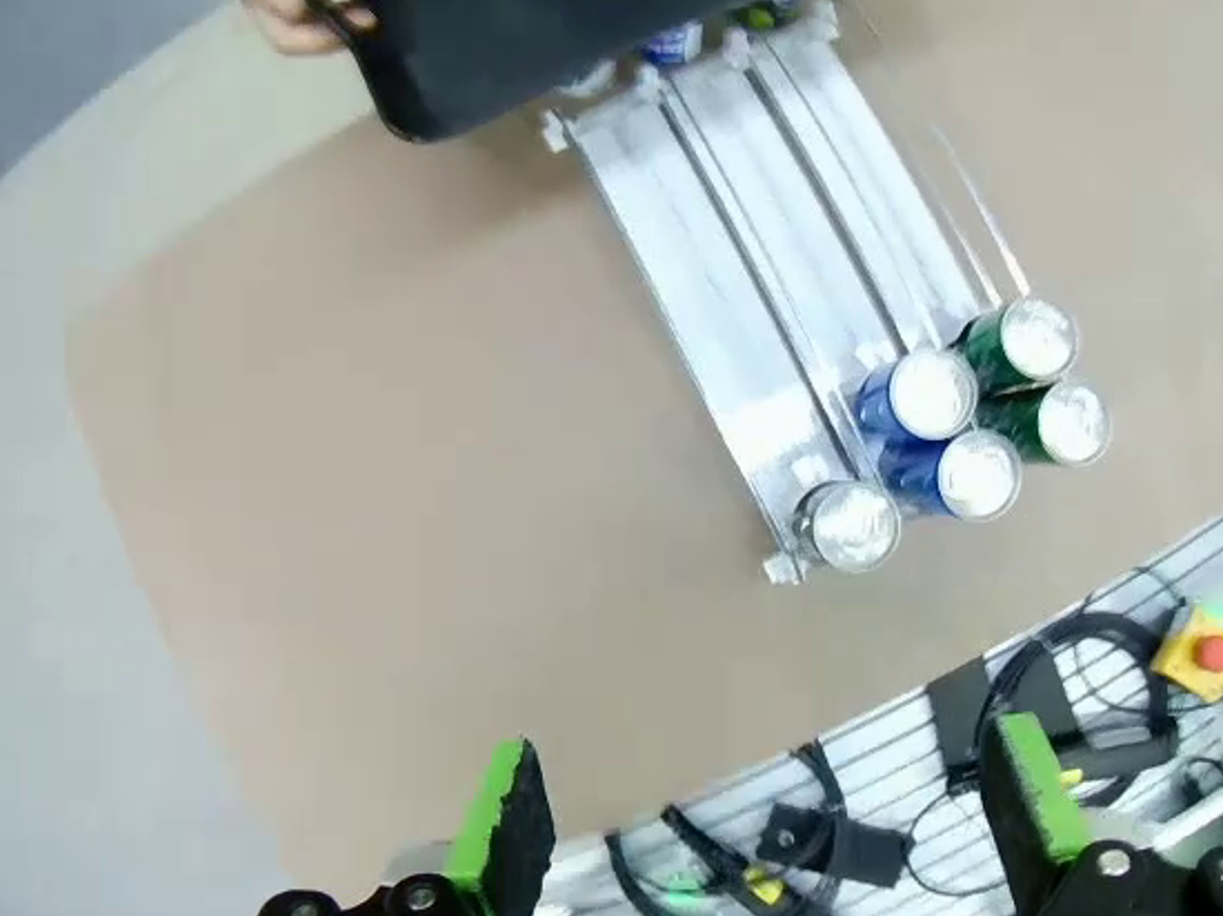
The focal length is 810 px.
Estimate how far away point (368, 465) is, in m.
0.567
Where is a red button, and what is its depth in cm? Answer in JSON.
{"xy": [1210, 650], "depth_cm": 65.9}
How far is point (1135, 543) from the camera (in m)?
0.596
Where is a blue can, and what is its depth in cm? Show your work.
Position in the image: (963, 476)
Endpoints: (950, 441), (950, 514)
Apparent size = 514 − 441 = 73 px
Actual size ≈ 4.1 cm
Depth = focal length × actual size / apparent size = 810 × 4.1 / 73 = 45.5 cm
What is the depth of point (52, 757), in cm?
135.6
